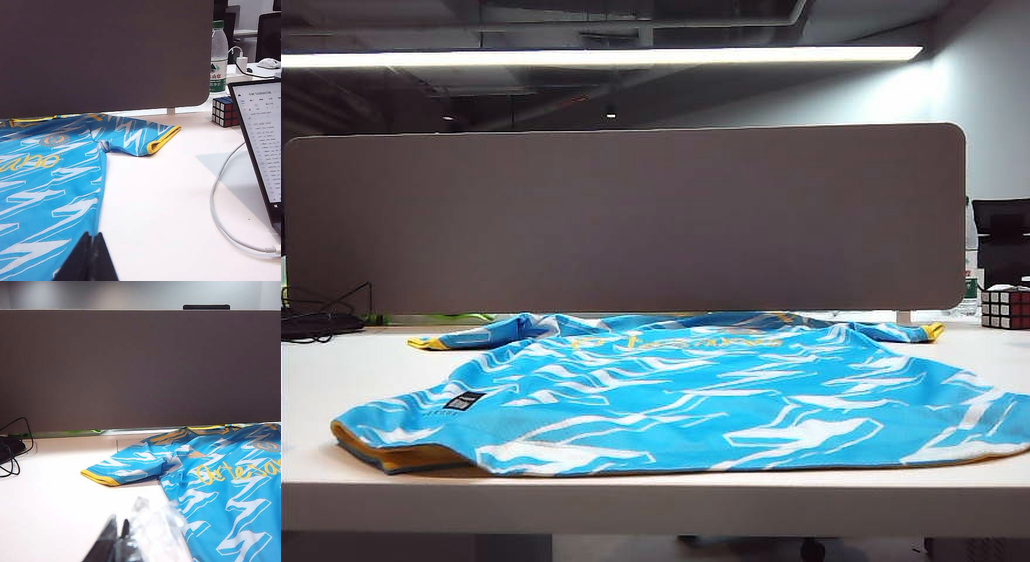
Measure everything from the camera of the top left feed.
(1) Is the jersey at [6, 194] beyond where the jaws end up after a 20 cm advance along their pointing direction?
Solution: yep
(2) Is the open laptop at [275, 147] beyond where the jaws end up after a 15 cm advance along their pointing direction?
Solution: yep
(3) Check: the jersey at [6, 194] lies to the left of the end effector?
Solution: yep
(4) Should the end effector go left or right so it's aligned with the open laptop at [275, 147]?
Solution: right
